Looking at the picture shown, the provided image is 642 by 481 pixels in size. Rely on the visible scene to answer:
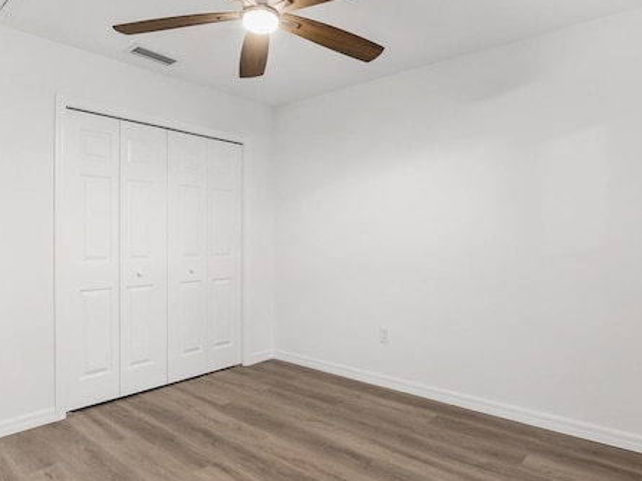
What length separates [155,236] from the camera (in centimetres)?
353

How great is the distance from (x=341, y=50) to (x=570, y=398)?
2489 mm

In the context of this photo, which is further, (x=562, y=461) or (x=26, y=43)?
(x=26, y=43)

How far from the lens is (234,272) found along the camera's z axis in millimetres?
4144

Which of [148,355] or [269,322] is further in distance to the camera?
[269,322]

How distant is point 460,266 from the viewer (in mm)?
3184

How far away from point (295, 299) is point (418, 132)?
1931 millimetres

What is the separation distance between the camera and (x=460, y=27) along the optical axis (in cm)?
275

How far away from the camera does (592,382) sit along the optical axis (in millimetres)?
2629

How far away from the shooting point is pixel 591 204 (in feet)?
8.66

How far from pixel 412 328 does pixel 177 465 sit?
1.92 meters

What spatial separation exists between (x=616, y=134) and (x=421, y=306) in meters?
1.69

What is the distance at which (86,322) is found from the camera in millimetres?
3140

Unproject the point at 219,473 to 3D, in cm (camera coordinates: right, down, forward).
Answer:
(-52, 120, 226)

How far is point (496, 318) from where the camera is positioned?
9.90 ft

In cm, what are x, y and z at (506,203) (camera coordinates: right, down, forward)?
(126, -25, 298)

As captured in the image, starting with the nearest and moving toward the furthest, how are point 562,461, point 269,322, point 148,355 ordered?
point 562,461
point 148,355
point 269,322

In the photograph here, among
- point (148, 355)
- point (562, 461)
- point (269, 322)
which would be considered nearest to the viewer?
point (562, 461)

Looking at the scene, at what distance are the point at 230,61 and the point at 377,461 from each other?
9.43 feet

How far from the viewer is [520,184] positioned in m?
2.92

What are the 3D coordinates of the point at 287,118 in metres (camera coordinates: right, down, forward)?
(-0.33, -1.21, 4.35)

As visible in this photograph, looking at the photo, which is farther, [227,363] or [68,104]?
[227,363]

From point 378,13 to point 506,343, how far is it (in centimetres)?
227
